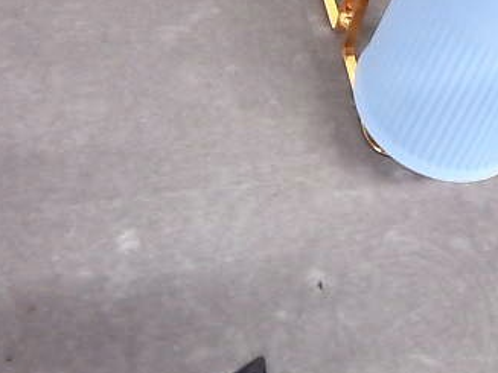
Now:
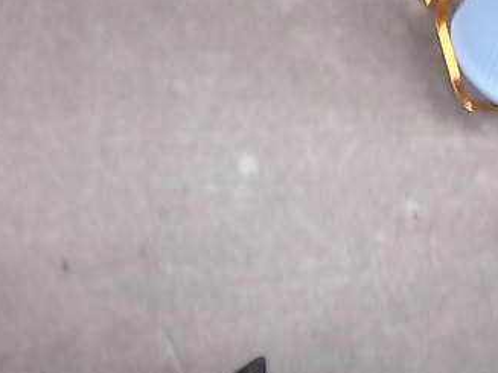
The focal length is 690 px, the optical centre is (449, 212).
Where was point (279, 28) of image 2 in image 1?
[162, 67]
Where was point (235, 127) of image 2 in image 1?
[112, 195]
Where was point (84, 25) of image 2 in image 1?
out of view
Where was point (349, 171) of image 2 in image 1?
[246, 239]
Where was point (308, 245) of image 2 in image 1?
[200, 333]
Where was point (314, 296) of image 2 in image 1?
out of view
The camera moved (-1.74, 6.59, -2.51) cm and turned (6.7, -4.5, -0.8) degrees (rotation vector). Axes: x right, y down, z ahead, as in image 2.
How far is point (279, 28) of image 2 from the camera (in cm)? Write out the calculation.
Match in image 1: (162, 67)
Lens distortion: small
Without the rotation = (162, 67) rotated by (-6.7, 4.5, 0.8) degrees = (229, 149)
Parallax in y = 149 - 28 = 121 px
Pixels from centre = 149 - 212 = -63 px
Depth = (focal length * move down - pixels from centre * move ahead) / parallax = (690 * 6.59 - (-63) * (-2.51)) / 121 = (4547.1 - 158.13) / 121 = 4388.97 / 121 = 36.3 cm
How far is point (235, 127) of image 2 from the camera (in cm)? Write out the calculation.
Match in image 1: (112, 195)
Lens distortion: small
Without the rotation = (112, 195) rotated by (-6.7, 4.5, 0.8) degrees = (175, 271)
Parallax in y = 271 - 127 = 144 px
Pixels from centre = 271 - 212 = 59 px
Depth = (focal length * move down - pixels from centre * move ahead) / parallax = (690 * 6.59 - 59 * (-2.51)) / 144 = (4547.1 - (-148.09)) / 144 = 4695.19 / 144 = 32.6 cm
